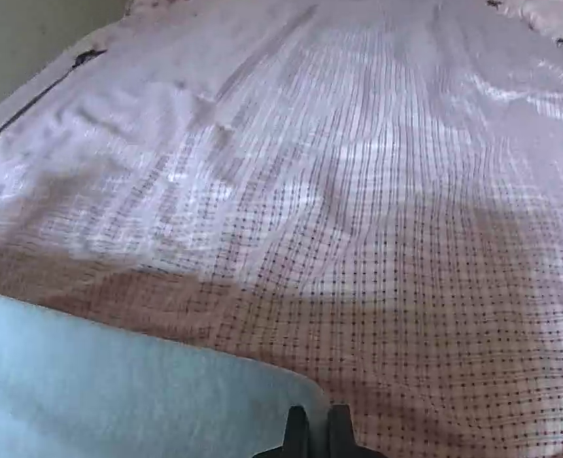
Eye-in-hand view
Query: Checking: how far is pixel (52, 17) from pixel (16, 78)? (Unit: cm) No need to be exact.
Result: 49 cm
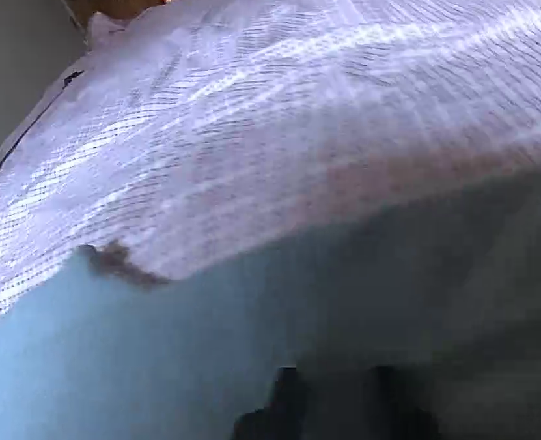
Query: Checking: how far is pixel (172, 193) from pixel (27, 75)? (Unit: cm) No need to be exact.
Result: 292 cm
